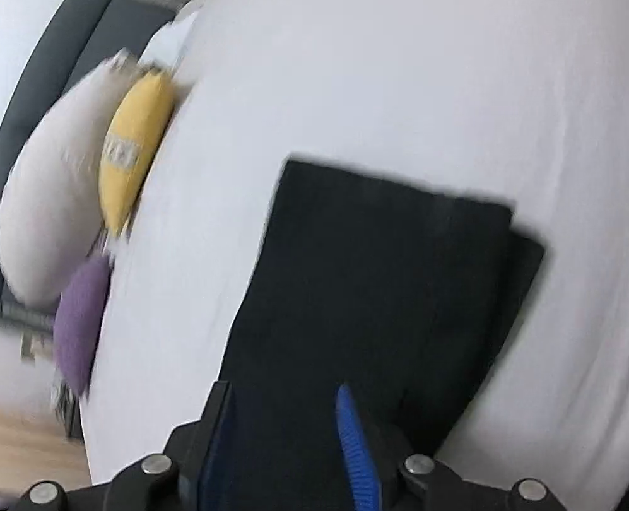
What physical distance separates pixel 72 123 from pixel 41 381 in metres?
2.098

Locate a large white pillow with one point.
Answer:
(54, 194)

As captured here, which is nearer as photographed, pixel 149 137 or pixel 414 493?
pixel 414 493

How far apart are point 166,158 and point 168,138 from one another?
0.091 m

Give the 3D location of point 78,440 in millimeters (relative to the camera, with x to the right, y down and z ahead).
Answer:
(-1591, 1226, 2084)

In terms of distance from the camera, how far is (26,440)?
1878mm

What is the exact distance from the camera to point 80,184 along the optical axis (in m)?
1.318

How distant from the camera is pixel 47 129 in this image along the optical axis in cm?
128.6

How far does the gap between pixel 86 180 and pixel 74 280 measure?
0.411 metres

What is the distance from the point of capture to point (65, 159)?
1.266 meters

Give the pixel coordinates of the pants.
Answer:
(377,283)

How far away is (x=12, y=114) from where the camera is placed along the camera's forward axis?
5.876 ft

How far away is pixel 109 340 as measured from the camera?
90.1 centimetres

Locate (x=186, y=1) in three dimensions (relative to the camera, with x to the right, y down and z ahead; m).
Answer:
(-0.852, -1.839, 2.254)

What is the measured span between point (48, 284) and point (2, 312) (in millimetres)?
963

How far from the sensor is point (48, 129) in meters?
1.286

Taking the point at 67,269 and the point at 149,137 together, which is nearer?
the point at 149,137

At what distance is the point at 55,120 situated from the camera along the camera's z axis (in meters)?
1.272

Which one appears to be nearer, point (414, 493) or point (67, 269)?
point (414, 493)
